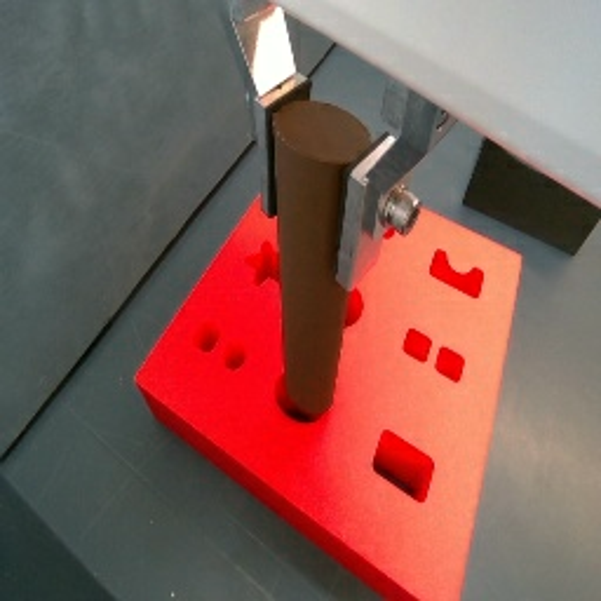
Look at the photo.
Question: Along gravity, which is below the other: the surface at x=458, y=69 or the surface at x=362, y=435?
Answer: The surface at x=362, y=435.

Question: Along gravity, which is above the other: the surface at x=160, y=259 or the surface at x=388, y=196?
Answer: The surface at x=388, y=196.

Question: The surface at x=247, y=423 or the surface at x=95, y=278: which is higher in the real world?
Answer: The surface at x=247, y=423.

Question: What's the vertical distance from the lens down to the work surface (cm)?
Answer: 28.2cm.

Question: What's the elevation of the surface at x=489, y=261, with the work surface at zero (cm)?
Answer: 5.0cm.

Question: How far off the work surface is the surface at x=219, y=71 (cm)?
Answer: 6.1cm.

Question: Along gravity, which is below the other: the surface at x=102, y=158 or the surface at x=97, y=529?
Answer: The surface at x=97, y=529.

